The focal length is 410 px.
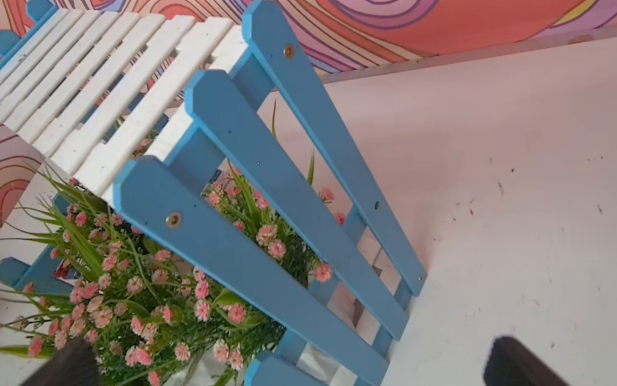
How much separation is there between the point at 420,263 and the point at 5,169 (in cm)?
83.1

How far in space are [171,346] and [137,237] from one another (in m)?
0.108

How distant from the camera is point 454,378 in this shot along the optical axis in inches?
13.57

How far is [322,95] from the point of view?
0.203 m

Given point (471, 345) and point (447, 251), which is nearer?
point (471, 345)

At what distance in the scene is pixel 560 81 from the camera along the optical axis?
1.371 feet

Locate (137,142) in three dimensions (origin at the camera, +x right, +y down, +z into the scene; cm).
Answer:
(-8.1, -2.3, 19.1)

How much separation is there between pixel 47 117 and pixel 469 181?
36.2cm

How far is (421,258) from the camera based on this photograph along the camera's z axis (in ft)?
1.305

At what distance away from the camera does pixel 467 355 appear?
13.69 inches

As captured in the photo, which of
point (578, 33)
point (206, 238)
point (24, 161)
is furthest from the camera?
point (24, 161)

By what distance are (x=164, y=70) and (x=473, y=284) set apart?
0.972 ft

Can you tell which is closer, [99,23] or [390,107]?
[99,23]

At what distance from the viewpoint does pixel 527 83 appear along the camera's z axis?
433 mm

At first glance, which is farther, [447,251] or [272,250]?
[447,251]

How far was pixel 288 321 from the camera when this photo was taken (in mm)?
238

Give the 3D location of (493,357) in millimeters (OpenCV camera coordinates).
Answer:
(42, 34, 102)

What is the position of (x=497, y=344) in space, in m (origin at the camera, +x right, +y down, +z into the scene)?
(0.043, 0.031, 0.100)

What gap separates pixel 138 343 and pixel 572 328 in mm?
312

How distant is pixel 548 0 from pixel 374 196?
0.336 m

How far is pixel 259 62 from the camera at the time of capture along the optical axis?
0.172 m

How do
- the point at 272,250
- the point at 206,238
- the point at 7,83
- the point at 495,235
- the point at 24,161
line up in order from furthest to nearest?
the point at 24,161 → the point at 495,235 → the point at 7,83 → the point at 272,250 → the point at 206,238

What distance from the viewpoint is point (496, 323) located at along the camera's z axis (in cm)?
34.8
